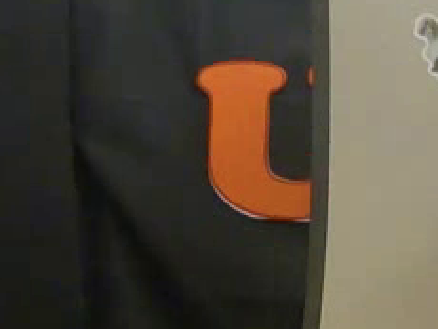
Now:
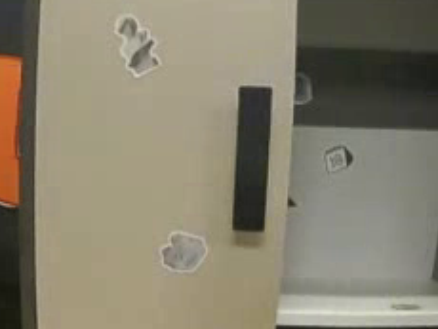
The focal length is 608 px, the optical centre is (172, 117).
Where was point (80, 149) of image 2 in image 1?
[384, 162]
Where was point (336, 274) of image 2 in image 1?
out of view
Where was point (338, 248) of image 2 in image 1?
out of view
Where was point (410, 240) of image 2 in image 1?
out of view
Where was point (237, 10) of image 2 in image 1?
out of view
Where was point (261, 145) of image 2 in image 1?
out of view
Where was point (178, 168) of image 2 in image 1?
out of view
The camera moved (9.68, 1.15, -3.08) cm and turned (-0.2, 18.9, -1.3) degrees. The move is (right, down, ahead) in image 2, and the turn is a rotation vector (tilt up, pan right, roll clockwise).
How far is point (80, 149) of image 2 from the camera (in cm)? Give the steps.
In image 1: (384, 162)
Lens distortion: too large to triangulate
Depth ≈ 57.4 cm
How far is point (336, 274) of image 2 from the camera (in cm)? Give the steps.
In image 1: out of view, so can't triangulate
Depth ≈ 83.8 cm
